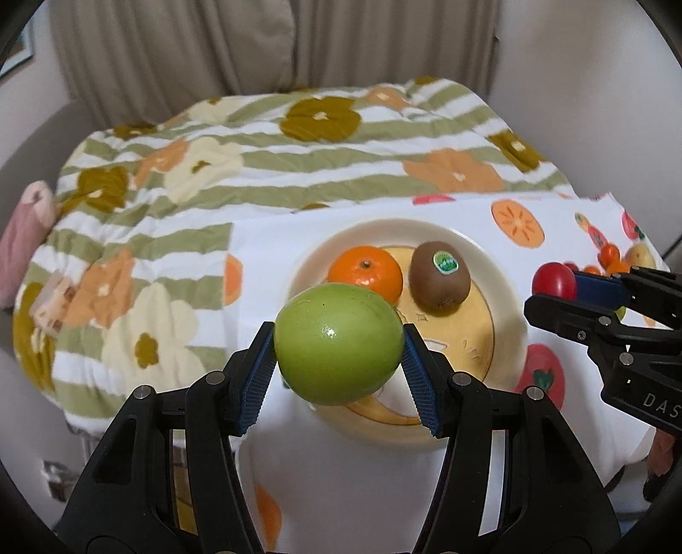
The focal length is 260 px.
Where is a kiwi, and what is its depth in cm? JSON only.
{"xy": [439, 275], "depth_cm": 18.9}
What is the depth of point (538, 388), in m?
0.06
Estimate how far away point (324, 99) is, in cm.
76.5
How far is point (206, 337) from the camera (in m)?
0.41
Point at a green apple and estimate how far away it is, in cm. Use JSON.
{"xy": [339, 339], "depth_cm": 8.5}
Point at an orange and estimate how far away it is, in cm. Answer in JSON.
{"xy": [370, 268], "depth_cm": 18.5}
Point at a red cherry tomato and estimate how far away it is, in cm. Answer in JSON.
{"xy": [553, 279], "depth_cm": 10.4}
